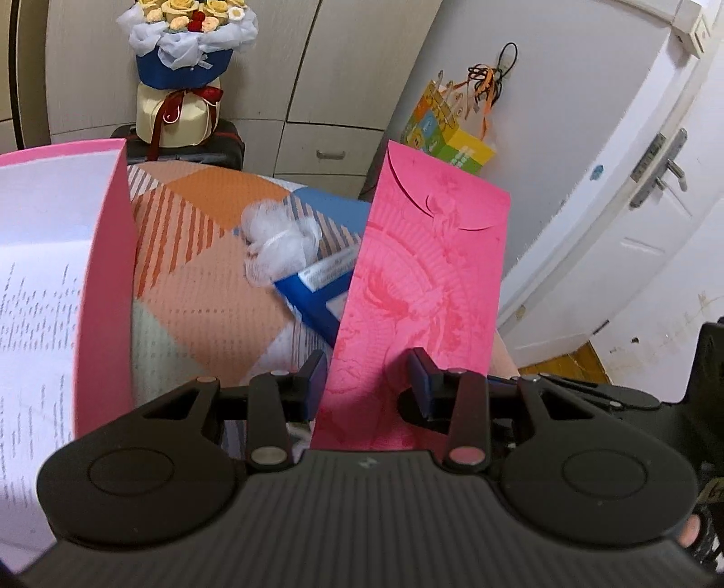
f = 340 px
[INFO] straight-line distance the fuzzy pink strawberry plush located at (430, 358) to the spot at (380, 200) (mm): Not in the image.
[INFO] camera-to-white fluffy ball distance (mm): 292
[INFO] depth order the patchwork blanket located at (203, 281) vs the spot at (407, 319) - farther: patchwork blanket located at (203, 281)
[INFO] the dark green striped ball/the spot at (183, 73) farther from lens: No dark green striped ball visible.
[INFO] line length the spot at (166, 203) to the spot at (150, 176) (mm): 72
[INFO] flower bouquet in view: Yes.
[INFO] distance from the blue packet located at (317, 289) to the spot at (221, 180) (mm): 240
